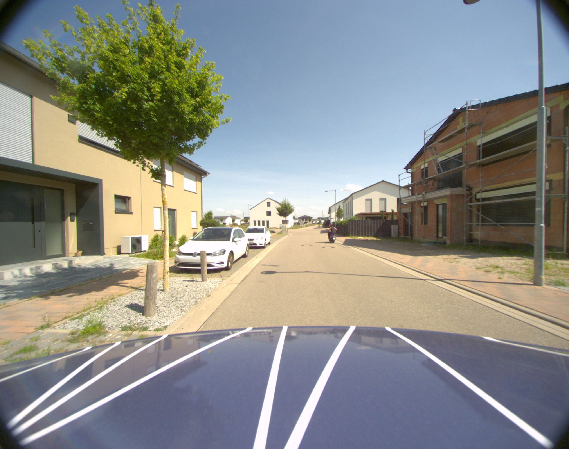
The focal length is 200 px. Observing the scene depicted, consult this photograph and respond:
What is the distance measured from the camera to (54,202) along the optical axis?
7.10m

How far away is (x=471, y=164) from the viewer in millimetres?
10787

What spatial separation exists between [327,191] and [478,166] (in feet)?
65.6

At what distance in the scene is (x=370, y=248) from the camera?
12134mm

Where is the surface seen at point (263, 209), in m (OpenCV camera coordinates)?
(-6.86, -5.38, 62.07)

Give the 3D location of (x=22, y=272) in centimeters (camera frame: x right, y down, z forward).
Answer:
(-735, 127, 558)

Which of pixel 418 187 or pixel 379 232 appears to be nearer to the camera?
pixel 418 187

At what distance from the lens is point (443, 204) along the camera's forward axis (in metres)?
12.9

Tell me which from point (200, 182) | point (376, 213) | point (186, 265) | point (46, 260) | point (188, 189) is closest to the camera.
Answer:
point (186, 265)

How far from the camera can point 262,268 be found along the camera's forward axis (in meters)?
7.64

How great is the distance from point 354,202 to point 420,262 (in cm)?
2362

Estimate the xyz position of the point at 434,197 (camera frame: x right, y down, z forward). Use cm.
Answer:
(911, -181, 1224)

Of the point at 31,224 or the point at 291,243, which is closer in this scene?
the point at 31,224

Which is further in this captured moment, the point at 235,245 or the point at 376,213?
the point at 376,213

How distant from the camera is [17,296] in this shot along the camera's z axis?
4460mm

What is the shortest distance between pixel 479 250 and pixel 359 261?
5849mm

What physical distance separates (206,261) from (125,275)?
298 cm

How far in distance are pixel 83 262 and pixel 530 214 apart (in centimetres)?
1714

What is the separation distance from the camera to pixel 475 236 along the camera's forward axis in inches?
418

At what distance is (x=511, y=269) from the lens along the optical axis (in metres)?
6.08

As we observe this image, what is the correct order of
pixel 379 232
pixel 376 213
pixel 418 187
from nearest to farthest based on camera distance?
pixel 418 187, pixel 379 232, pixel 376 213

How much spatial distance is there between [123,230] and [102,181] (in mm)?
2288

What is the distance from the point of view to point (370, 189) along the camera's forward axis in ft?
98.0
